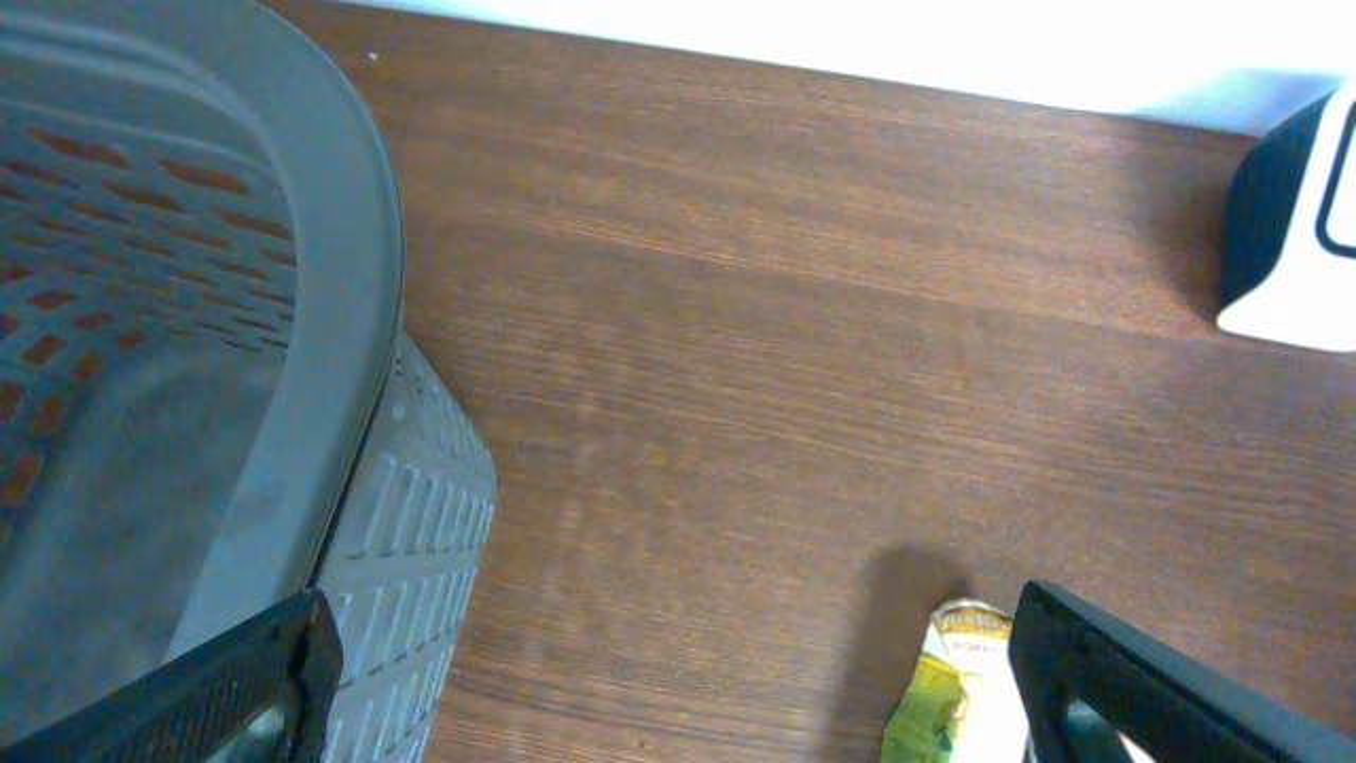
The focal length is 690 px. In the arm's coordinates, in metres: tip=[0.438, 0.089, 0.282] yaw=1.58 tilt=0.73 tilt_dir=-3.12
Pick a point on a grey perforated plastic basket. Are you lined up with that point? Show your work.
Grey perforated plastic basket: at (185, 367)
Where the gripper would land if lowered straight down: (686, 590)
Error right in the image ≈ -0.284 m
Error up in the image ≈ 0.118 m
Image right, in the arm's axes = (cos(yaw), sin(yaw)) = (cos(1.58), sin(1.58)) = (-0.009, 1.000)
Image up, in the arm's axes = (-sin(yaw), cos(yaw)) = (-1.000, -0.009)
Move = error right * image right + error up * image up = -0.284 * (-0.009, 1.000) + 0.118 * (-1.000, -0.009) = (-0.115, -0.285) m
Target = tip + move = (0.438, 0.089) + (-0.115, -0.285) = (0.323, -0.196) m
Distance to move = sqrt((-0.115)^2 + (-0.285)^2) = 0.307 m
Lined up (within 0.02 m)? 0.307 >= 0.02, so no
